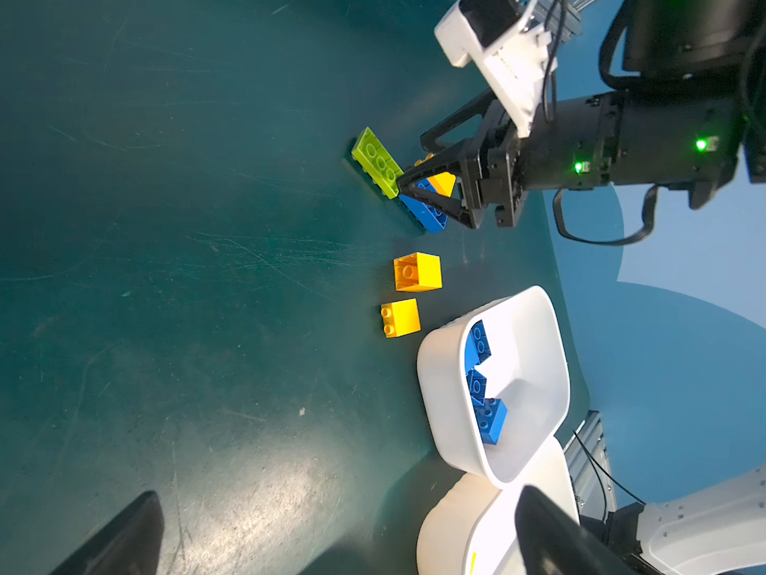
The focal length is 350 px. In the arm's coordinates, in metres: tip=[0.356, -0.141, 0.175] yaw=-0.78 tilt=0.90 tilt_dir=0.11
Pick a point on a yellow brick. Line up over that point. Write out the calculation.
Yellow brick: at (416, 268)
Spot straight below the gripper: (172, 427)
Offset right in the picture: about 0.211 m
Offset up in the picture: about 0.123 m
Picture right, in the arm's axes = (cos(yaw), sin(yaw)) = (cos(-0.78), sin(-0.78)) = (0.711, -0.703)
Picture up, in the arm's axes = (-sin(yaw), cos(yaw)) = (0.703, 0.711)
Move = offset right * picture right + offset up * picture up = 0.211 * (0.711, -0.703) + 0.123 * (0.703, 0.711) = (0.236, -0.061) m
Target = tip + move = (0.356, -0.141) + (0.236, -0.061) = (0.592, -0.202) m
Length of the move = sqrt(0.236^2 + (-0.061)^2) = 0.244 m
Lined up already (within 0.02 m)? 0.244 >= 0.02, so no
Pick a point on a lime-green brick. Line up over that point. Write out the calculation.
Lime-green brick: at (371, 154)
Spot straight below the gripper: (172, 427)
Offset right in the picture: about 0.161 m
Offset up in the picture: about 0.227 m
Picture right, in the arm's axes = (cos(yaw), sin(yaw)) = (cos(-0.78), sin(-0.78)) = (0.711, -0.703)
Picture up, in the arm's axes = (-sin(yaw), cos(yaw)) = (0.703, 0.711)
Move = offset right * picture right + offset up * picture up = 0.161 * (0.711, -0.703) + 0.227 * (0.703, 0.711) = (0.274, 0.048) m
Target = tip + move = (0.356, -0.141) + (0.274, 0.048) = (0.630, -0.093) m
Length of the move = sqrt(0.274^2 + 0.048^2) = 0.278 m
Lined up already (within 0.02 m)? 0.278 >= 0.02, so no
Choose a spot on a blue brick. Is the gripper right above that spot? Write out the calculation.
Blue brick: at (489, 415)
Spot straight below the gripper: (172, 427)
Offset right in the picture: about 0.326 m
Offset up in the picture: about -0.017 m, ignoring height (the point only appears above the landing spot because of the viewpoint)
Picture right, in the arm's axes = (cos(yaw), sin(yaw)) = (cos(-0.78), sin(-0.78)) = (0.711, -0.703)
Picture up, in the arm's axes = (-sin(yaw), cos(yaw)) = (0.703, 0.711)
Move = offset right * picture right + offset up * picture up = 0.326 * (0.711, -0.703) + (-0.017) * (0.703, 0.711) = (0.220, -0.241) m
Target = tip + move = (0.356, -0.141) + (0.220, -0.241) = (0.576, -0.382) m
Length of the move = sqrt(0.220^2 + (-0.241)^2) = 0.326 m
Lined up (within 0.02 m)? 0.326 >= 0.02, so no
